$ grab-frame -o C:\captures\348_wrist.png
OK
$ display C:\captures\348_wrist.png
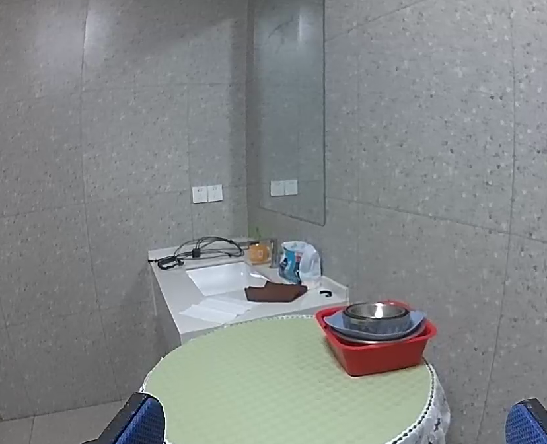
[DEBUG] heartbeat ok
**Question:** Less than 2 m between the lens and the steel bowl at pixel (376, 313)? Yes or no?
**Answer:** yes

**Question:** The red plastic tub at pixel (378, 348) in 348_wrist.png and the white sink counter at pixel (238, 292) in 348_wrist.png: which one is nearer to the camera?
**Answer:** the red plastic tub

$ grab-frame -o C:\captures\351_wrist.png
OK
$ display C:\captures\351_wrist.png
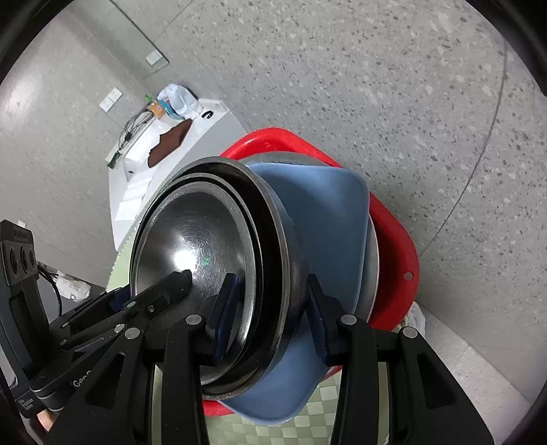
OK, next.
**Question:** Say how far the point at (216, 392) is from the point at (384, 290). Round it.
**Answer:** ~0.1 m

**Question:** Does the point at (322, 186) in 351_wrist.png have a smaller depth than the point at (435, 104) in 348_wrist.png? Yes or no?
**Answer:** yes

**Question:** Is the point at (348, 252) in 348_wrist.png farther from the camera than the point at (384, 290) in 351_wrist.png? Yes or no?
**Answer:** yes

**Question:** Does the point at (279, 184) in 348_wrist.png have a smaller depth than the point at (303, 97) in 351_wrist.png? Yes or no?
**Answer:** no

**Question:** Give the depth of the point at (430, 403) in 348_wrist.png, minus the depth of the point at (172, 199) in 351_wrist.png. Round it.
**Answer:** 0.5 m

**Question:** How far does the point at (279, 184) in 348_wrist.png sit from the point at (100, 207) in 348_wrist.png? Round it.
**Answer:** ~1.0 m

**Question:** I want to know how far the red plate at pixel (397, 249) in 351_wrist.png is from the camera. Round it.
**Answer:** ~0.1 m

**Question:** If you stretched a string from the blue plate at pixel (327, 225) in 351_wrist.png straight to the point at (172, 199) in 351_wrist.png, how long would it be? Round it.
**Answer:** ~0.1 m

